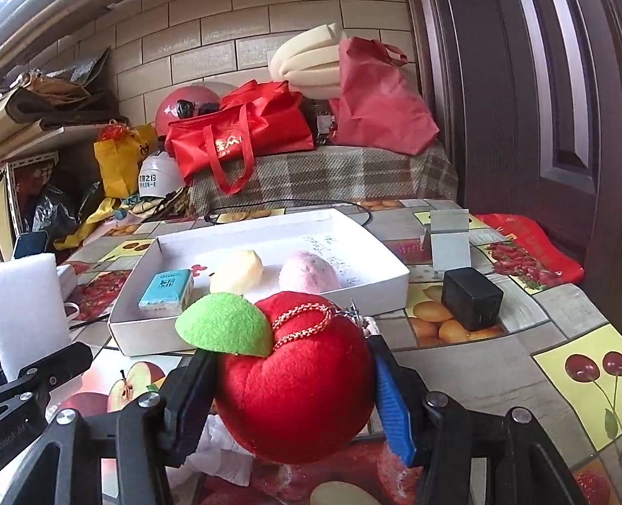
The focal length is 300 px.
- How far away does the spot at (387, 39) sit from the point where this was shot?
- That's 35.8 in.
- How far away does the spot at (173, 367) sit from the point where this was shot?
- That's 9.4 in.
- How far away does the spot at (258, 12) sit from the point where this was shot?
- That's 34.6 in.
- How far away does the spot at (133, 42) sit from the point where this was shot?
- That's 35.1 in.
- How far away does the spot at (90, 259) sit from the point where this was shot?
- That's 20.4 in.
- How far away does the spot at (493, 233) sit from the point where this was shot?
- That's 18.1 in.
